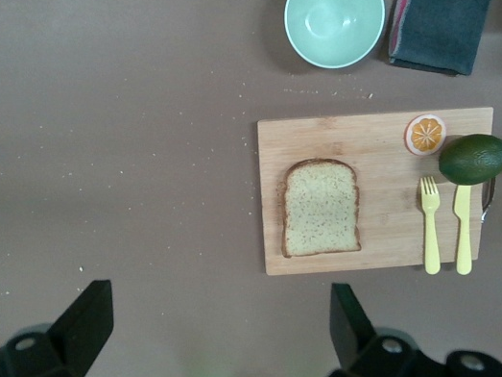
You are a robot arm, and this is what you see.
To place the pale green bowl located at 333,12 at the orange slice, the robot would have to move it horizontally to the right in the image.
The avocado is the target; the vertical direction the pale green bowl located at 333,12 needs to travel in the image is down.
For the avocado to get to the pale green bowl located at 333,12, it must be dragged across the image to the left.
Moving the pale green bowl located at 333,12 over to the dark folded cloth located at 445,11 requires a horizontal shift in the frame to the right.
